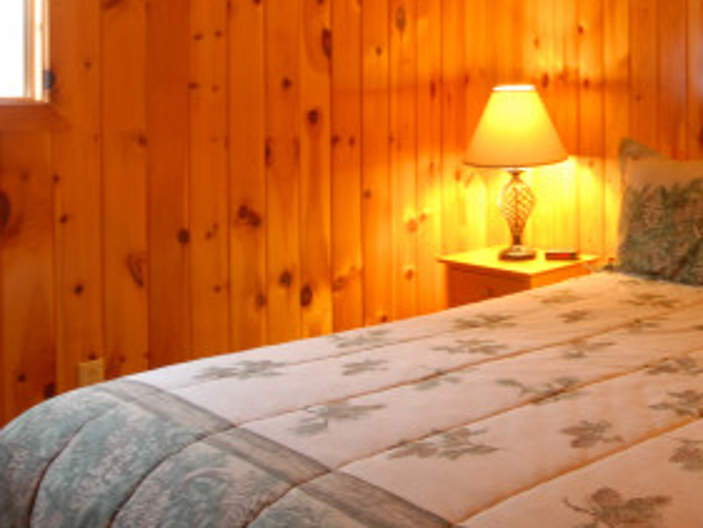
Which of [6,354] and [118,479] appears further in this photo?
[6,354]

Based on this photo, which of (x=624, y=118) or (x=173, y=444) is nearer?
(x=173, y=444)

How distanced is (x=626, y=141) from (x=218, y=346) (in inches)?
61.7

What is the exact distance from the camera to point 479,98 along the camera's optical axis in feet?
12.3

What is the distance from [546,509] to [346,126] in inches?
94.6

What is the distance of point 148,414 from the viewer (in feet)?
5.63

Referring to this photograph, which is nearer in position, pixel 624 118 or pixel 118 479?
pixel 118 479

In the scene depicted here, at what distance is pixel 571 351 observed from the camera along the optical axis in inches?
74.9

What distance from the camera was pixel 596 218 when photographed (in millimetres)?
3358

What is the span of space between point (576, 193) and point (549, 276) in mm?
565

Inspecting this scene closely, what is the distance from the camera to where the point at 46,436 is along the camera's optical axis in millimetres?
1795

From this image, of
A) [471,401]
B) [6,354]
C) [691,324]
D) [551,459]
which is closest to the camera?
[551,459]

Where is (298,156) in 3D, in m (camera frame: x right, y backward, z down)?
(-0.17, -3.33, -0.41)

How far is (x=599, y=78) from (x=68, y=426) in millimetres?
2290

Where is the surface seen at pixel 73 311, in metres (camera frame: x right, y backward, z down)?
(-0.78, -3.01, 0.11)

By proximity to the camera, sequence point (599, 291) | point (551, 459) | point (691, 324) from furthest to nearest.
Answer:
point (599, 291), point (691, 324), point (551, 459)

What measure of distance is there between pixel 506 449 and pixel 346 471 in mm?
241

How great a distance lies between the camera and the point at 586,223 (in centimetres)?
340

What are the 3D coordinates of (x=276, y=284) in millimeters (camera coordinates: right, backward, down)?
(-228, -3343, 53)

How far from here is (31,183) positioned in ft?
9.47

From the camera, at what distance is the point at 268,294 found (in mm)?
3336

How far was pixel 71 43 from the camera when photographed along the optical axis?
2.88m

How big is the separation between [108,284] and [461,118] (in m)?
1.53
